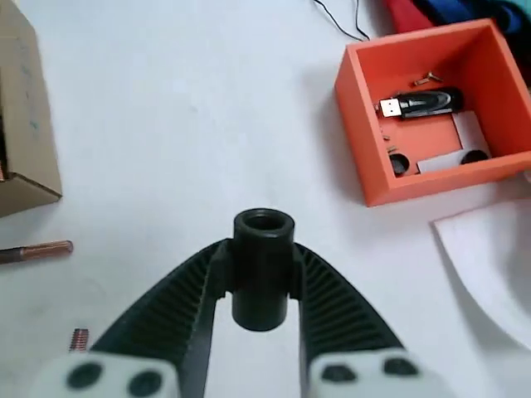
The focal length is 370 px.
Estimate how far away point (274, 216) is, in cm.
14.6
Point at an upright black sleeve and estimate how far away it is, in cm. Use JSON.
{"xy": [261, 278], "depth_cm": 13.1}
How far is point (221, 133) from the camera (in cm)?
27.8
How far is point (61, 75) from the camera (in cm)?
29.4
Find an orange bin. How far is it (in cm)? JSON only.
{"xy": [365, 133], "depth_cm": 23.8}
